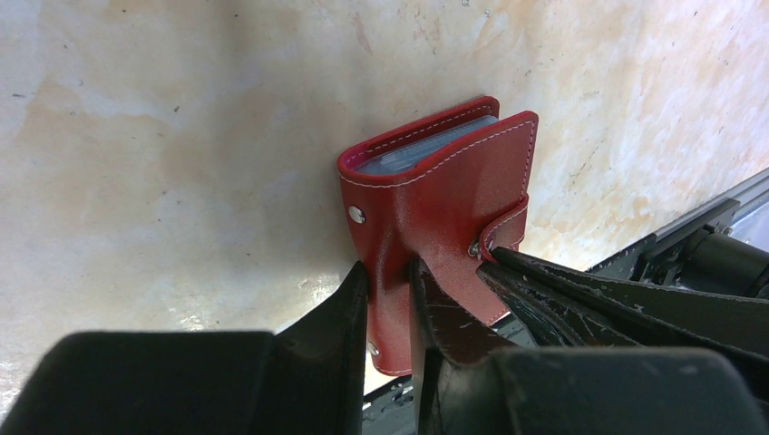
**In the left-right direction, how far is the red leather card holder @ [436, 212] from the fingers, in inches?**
About 0.6 inches to the right, I think.

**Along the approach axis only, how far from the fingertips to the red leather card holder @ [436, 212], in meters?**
0.006 meters in the pointing direction.

